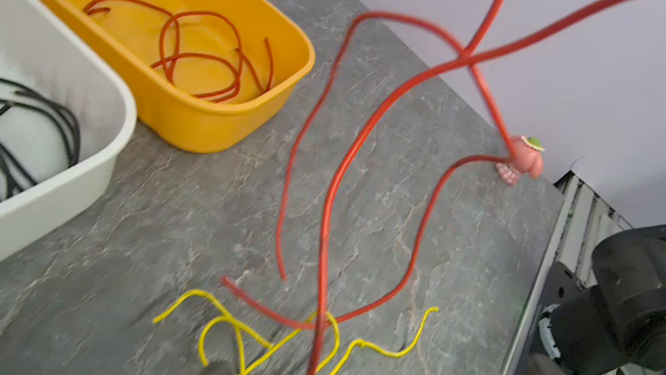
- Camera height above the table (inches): 10.9
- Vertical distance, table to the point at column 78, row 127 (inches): 0.6
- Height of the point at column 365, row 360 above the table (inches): 0.0
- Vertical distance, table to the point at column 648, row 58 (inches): 7.1
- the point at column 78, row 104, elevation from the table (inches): 1.0
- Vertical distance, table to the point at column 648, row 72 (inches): 6.6
